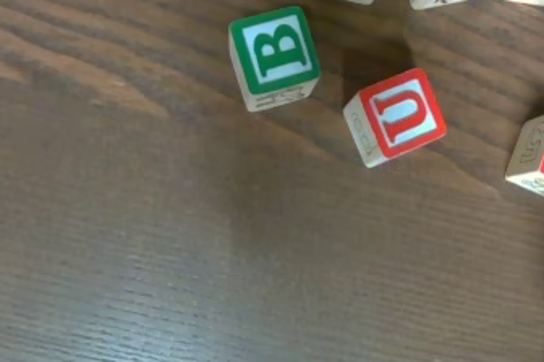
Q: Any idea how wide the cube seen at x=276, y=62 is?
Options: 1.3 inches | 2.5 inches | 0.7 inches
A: 1.3 inches
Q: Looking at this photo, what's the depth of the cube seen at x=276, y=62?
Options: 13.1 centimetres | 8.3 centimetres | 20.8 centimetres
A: 20.8 centimetres
